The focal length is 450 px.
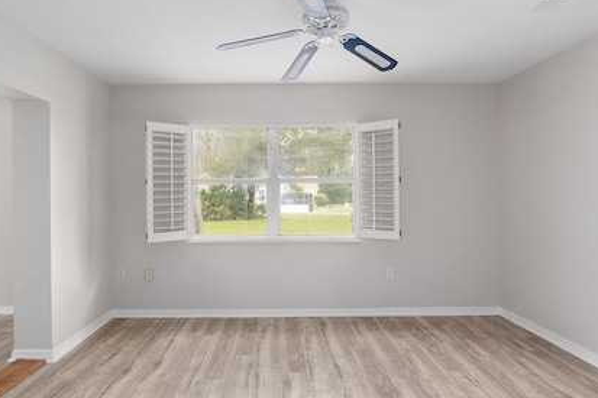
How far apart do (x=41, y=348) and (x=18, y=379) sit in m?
0.42

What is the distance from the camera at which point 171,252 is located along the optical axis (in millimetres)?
4650

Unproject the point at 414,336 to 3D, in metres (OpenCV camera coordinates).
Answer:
(1.03, 1.22, 4.06)

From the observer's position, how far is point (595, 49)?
336 centimetres

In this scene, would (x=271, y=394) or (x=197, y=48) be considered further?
(x=197, y=48)

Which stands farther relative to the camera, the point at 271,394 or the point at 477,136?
the point at 477,136

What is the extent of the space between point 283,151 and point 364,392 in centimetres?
269

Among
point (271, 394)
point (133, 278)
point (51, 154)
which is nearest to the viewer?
point (271, 394)

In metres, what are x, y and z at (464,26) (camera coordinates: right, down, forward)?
(1.14, -1.20, 3.17)

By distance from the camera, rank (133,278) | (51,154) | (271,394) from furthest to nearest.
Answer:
(133,278) → (51,154) → (271,394)

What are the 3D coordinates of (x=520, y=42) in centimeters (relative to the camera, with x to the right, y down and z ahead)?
(169, -120, 351)

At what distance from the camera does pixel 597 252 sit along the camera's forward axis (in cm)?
341

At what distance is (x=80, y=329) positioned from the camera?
3.91m

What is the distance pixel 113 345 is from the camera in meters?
3.79

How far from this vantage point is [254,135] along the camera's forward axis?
4.83 meters

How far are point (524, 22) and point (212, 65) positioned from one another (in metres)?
2.45

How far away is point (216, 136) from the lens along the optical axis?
4829mm

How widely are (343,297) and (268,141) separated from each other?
6.02ft

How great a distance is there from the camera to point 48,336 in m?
3.44

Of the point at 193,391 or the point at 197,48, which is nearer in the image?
the point at 193,391

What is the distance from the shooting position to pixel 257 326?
435 cm

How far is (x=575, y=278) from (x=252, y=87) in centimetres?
339

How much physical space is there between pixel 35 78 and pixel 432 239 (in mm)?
3898
